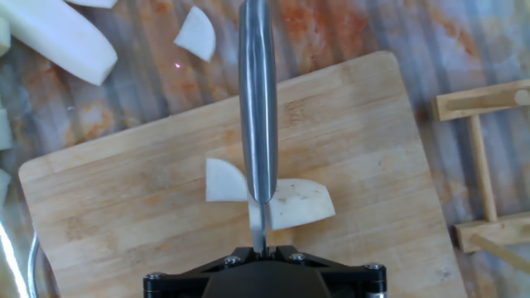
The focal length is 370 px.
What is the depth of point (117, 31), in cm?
33.2
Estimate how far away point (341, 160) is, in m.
0.31
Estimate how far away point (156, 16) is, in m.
0.33
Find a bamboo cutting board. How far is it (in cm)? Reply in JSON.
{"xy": [127, 223], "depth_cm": 32.0}
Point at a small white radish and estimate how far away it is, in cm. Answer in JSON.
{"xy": [195, 37], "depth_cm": 32.6}
